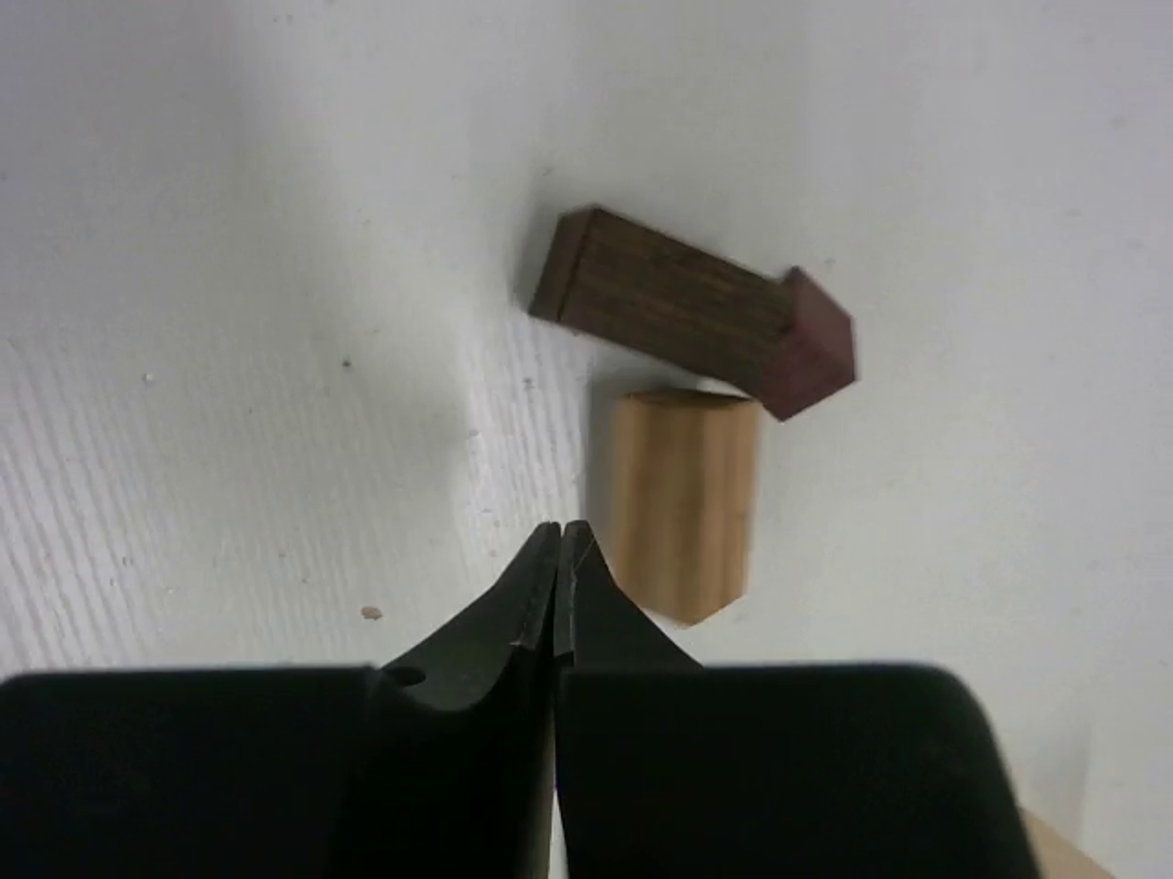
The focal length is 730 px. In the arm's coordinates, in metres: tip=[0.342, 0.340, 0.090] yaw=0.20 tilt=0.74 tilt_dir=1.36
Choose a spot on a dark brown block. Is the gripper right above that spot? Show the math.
Dark brown block: pixel (620, 282)
Where the gripper would land: (498, 470)
Error right in the picture ≈ 0.026 m
Error up in the picture ≈ 0.052 m
Picture right, in the arm's axes = (cos(yaw), sin(yaw)) = (cos(0.20), sin(0.20)) = (0.980, 0.199)
Picture up, in the arm's axes = (-sin(yaw), cos(yaw)) = (-0.199, 0.980)
Move = error right · picture right + error up · picture up = 0.026 · (0.980, 0.199) + 0.052 · (-0.199, 0.980) = (0.015, 0.056) m
New position = tip + move = (0.342, 0.340) + (0.015, 0.056) = (0.357, 0.396) m
Distance to move = √(0.015² + 0.056²) = 0.058 m
Lined up (within 0.02 m)? 0.058 ≥ 0.02, so no
